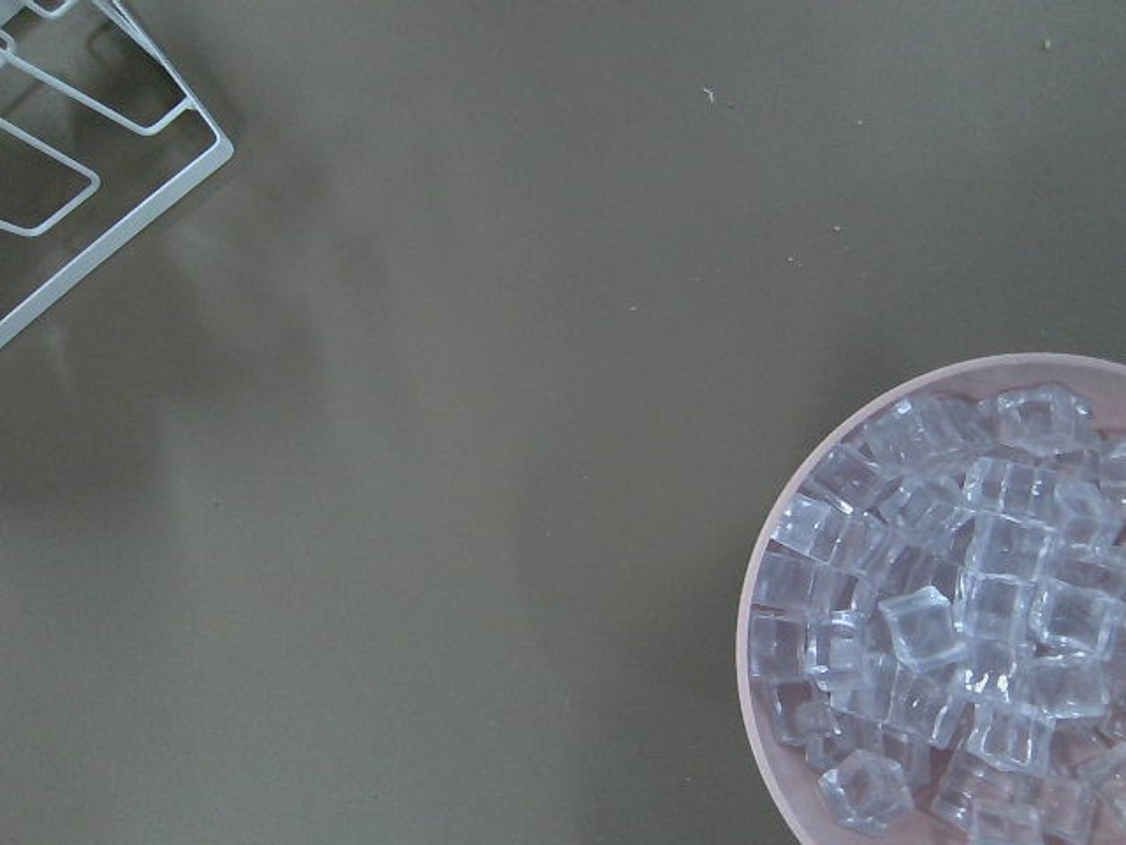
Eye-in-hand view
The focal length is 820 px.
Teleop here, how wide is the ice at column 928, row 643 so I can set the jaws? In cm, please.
approx. 2.2 centimeters
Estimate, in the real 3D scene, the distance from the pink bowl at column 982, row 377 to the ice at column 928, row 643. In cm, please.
approx. 9.9 centimeters
